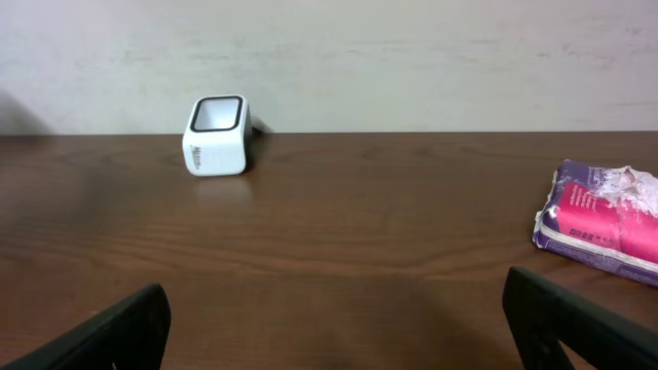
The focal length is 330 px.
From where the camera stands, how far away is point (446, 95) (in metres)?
0.56

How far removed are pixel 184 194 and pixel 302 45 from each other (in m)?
0.30

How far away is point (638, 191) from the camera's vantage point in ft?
1.01

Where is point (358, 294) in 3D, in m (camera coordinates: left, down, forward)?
(-0.029, 0.101, 0.302)

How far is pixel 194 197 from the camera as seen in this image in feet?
1.48

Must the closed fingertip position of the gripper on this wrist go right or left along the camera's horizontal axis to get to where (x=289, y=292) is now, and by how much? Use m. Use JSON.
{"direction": "left", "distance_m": 0.034}

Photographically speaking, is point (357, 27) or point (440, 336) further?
point (357, 27)

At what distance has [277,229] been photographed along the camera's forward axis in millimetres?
387

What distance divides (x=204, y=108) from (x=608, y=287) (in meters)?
0.54

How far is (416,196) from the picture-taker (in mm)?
430

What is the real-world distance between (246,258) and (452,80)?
1.415ft

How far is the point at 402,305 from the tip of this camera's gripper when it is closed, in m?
0.22

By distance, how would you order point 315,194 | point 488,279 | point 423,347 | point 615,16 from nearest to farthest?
point 423,347
point 488,279
point 315,194
point 615,16

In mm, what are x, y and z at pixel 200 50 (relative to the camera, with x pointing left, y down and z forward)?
(212, -225, 562)

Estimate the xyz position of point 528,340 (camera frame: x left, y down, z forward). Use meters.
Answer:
(-0.051, 0.040, 0.084)

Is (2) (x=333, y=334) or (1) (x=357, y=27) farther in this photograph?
(1) (x=357, y=27)

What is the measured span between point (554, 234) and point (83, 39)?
29.46 inches

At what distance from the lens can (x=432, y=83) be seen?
1.815 ft

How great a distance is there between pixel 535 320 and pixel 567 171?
0.36 metres

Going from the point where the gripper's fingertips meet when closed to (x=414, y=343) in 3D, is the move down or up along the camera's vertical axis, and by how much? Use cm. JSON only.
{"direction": "down", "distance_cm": 9.0}

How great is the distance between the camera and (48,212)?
0.44 metres

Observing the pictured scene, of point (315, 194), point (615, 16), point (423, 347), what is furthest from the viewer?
point (615, 16)

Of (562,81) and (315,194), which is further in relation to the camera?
(562,81)

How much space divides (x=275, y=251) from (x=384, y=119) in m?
0.34

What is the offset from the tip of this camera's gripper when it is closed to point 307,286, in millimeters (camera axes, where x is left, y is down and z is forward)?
(17, 62, 218)

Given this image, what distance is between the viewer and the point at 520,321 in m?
0.09

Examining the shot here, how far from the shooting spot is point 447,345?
10.11 inches
